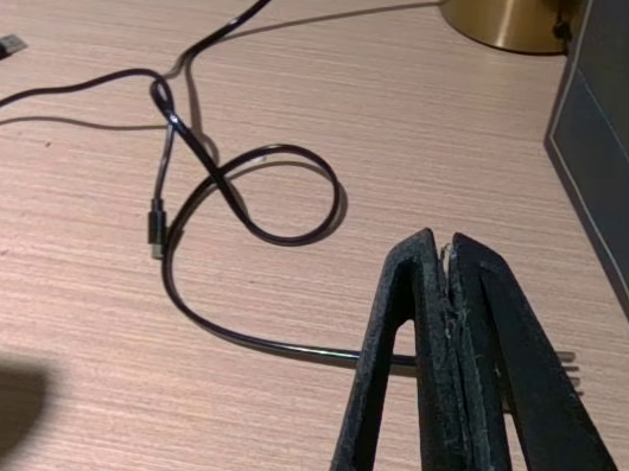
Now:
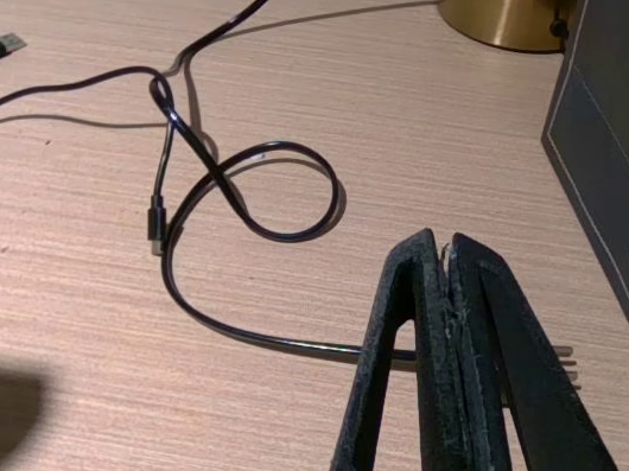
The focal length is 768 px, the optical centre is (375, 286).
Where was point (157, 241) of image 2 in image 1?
[157, 244]
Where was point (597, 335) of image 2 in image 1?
[600, 340]
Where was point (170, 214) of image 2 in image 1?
[170, 217]
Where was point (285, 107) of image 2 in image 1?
[286, 109]
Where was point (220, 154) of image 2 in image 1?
[220, 157]
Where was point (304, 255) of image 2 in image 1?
[305, 259]
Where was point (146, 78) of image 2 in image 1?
[147, 80]
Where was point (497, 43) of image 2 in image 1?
[500, 45]
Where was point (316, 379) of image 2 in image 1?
[316, 384]
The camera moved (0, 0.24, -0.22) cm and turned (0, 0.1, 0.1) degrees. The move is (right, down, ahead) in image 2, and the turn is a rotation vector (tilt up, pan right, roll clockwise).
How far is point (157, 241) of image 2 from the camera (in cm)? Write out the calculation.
In image 1: (157, 244)
Lens distortion: small
With the camera's turn undone = (157, 244) rotated by (0, -0.1, -0.1) degrees = (155, 244)
Shift in y = 244 - 241 = 3 px, too small to triangulate
Estimated depth ~ 38.2 cm
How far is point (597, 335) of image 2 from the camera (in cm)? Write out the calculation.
In image 1: (600, 340)
Lens distortion: small
With the camera's turn undone = (600, 340) rotated by (0, -0.1, -0.1) degrees = (599, 340)
Shift in y = 340 - 335 = 5 px, too small to triangulate
Estimated depth ~ 37.4 cm
